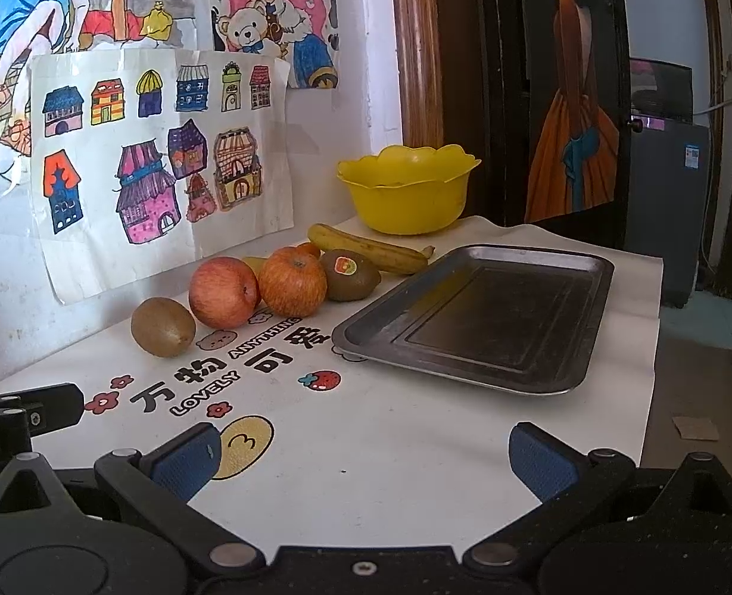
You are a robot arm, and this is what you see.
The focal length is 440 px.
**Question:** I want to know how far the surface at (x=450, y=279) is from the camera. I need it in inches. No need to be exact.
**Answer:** About 19 in.

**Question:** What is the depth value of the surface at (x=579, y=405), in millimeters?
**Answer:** About 268 mm.

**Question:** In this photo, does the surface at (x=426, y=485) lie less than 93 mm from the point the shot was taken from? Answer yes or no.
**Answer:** No.

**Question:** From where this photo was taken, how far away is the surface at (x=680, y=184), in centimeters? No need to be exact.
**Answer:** About 149 cm.

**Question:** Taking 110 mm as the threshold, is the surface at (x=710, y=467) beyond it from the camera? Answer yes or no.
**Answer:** No.

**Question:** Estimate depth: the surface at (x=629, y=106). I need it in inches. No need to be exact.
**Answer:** About 49 in.

